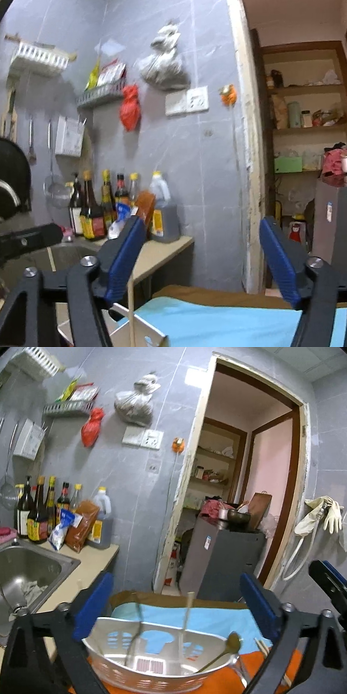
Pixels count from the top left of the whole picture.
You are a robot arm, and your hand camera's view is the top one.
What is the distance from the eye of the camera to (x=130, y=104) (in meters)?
0.83

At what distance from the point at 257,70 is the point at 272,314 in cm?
80.2

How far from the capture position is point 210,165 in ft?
2.45

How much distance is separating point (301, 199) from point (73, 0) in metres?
2.25

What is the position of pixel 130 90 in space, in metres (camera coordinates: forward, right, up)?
(0.843, -0.189, 0.343)

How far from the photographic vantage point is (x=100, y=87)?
844 mm

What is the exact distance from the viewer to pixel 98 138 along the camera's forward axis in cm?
102.8

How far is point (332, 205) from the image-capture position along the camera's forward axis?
0.86 m

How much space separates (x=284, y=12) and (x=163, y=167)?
191.0cm

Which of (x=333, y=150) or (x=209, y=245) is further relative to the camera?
(x=333, y=150)

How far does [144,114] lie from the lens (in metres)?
0.88

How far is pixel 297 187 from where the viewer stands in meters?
1.68

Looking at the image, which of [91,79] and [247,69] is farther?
[91,79]

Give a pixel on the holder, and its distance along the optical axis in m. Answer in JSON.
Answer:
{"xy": [138, 340], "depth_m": 0.188}

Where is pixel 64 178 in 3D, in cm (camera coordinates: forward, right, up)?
(89.5, -50.4, -2.8)

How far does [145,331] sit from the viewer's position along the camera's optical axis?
0.18 m

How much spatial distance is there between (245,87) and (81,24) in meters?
0.96

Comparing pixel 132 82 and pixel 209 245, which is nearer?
pixel 209 245
